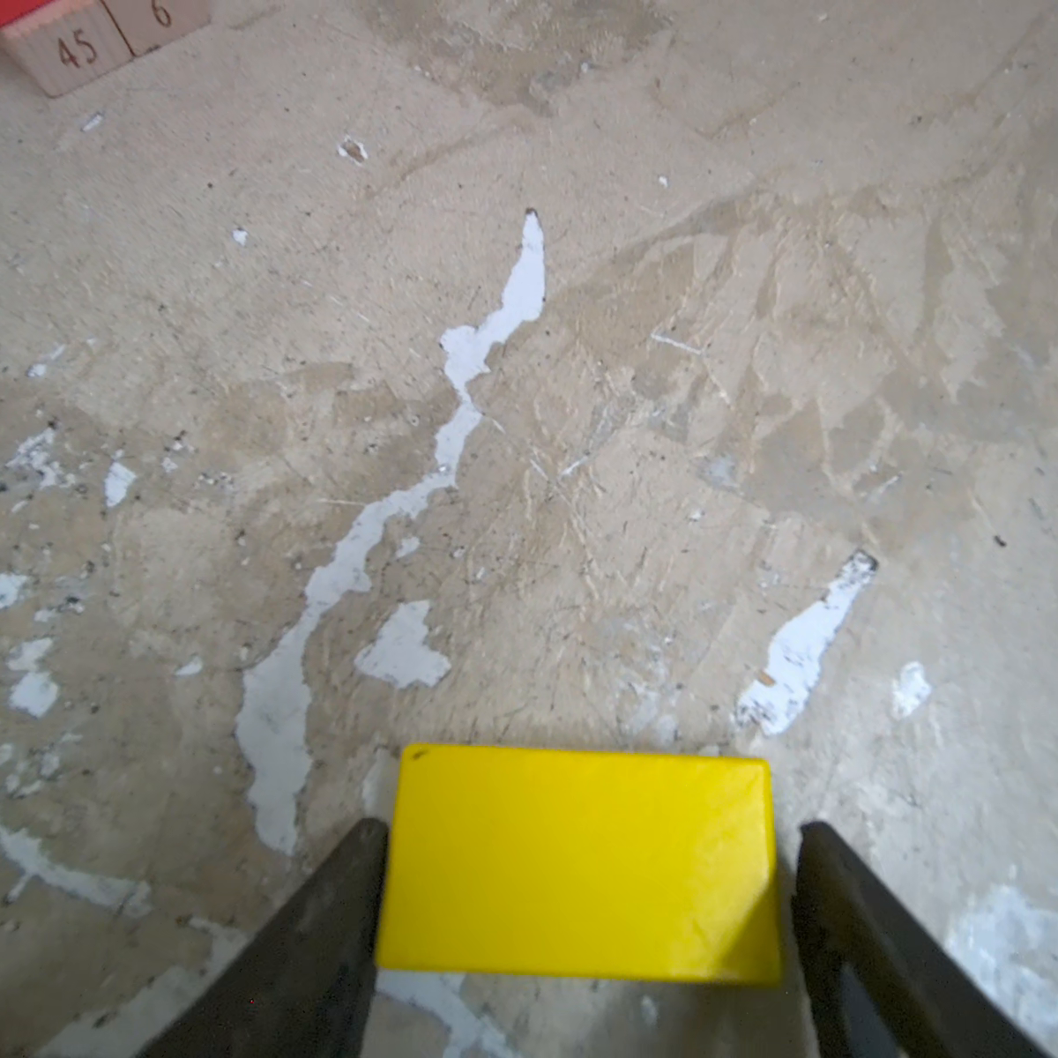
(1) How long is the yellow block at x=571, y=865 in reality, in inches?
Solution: about 2.3 in
